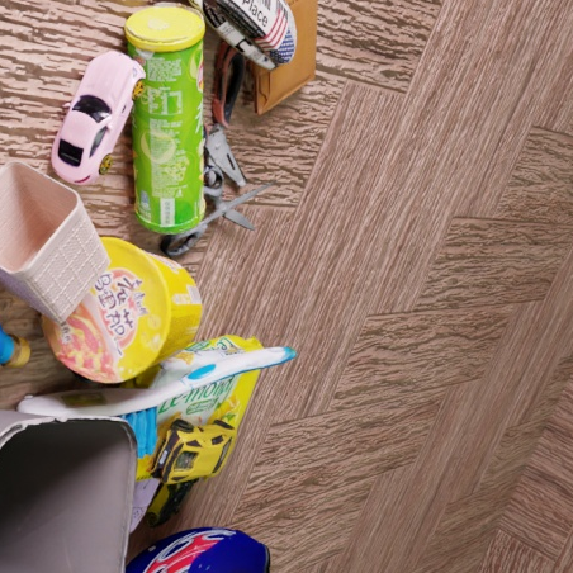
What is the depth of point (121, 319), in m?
1.09
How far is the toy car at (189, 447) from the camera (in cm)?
133.0
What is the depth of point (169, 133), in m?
1.06
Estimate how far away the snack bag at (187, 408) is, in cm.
135.5
